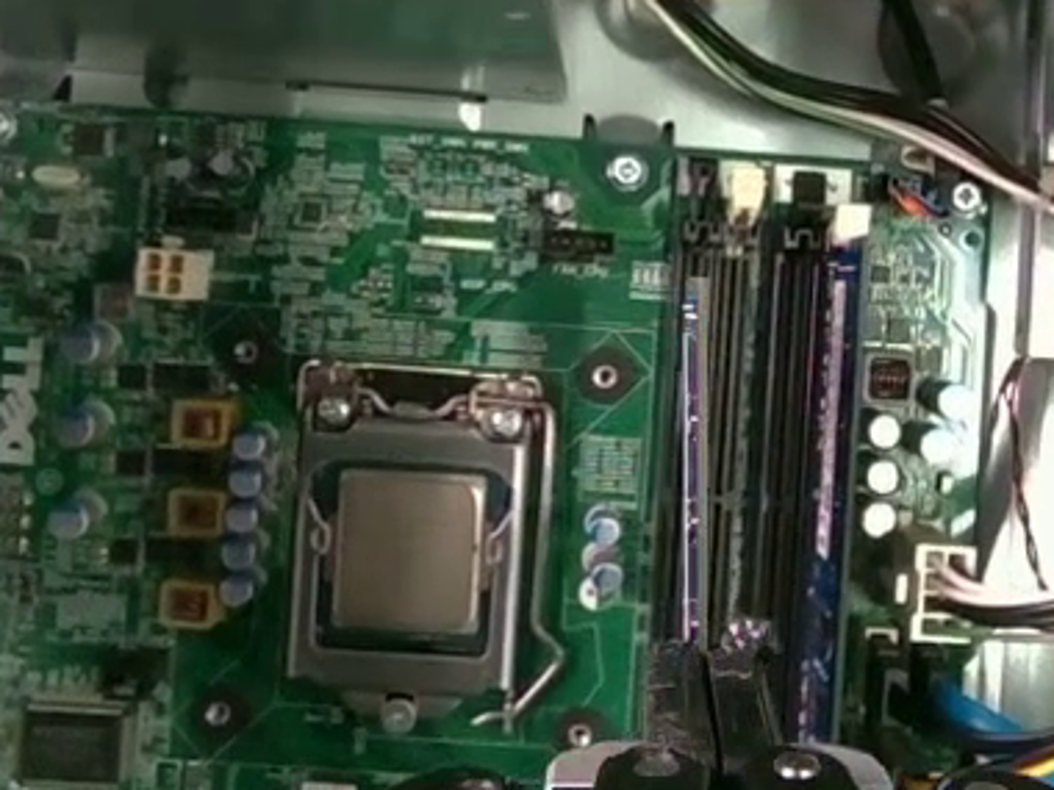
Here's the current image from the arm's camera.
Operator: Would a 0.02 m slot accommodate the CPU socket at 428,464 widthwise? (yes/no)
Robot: no
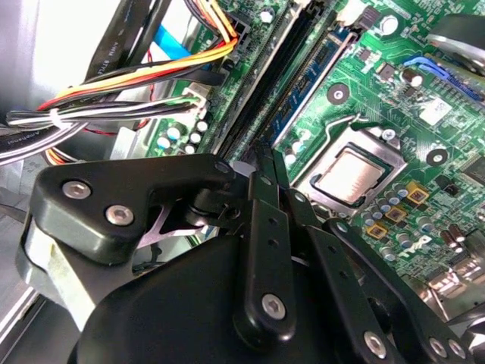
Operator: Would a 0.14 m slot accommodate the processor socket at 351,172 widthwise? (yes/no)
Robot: yes
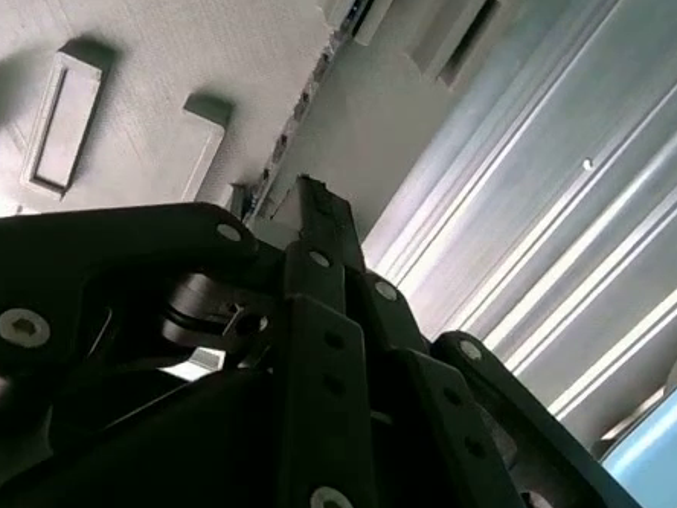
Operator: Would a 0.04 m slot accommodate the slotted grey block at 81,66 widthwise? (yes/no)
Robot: yes
